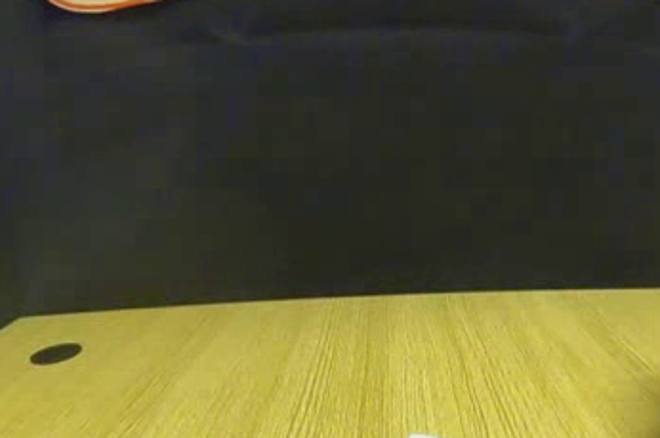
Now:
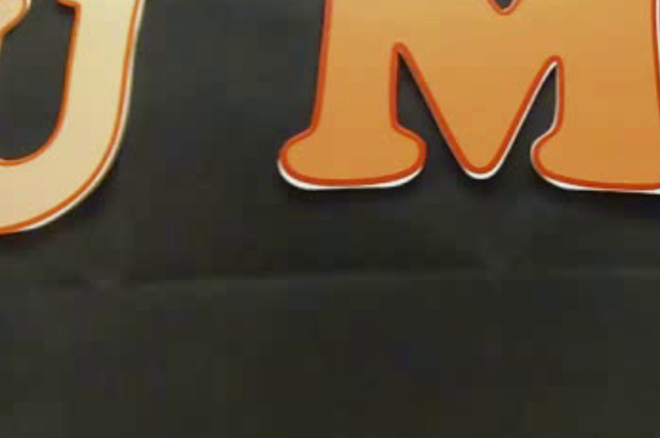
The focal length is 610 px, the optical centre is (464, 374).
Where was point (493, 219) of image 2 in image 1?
[574, 0]
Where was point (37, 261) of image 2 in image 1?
[162, 25]
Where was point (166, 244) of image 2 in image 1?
[290, 6]
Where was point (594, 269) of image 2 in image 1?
[657, 52]
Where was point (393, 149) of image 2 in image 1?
out of view
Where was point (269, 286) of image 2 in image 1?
[380, 41]
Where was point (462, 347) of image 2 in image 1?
[542, 102]
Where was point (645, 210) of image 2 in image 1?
out of view
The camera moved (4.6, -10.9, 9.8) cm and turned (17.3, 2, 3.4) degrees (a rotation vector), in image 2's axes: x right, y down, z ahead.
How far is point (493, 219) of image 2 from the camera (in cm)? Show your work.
Match in image 1: (574, 0)
Lens distortion: too large to triangulate
Estimated depth ≈ 50.8 cm
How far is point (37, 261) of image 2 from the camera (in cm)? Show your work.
Match in image 1: (162, 25)
Lens distortion: too large to triangulate
Estimated depth ≈ 43.6 cm
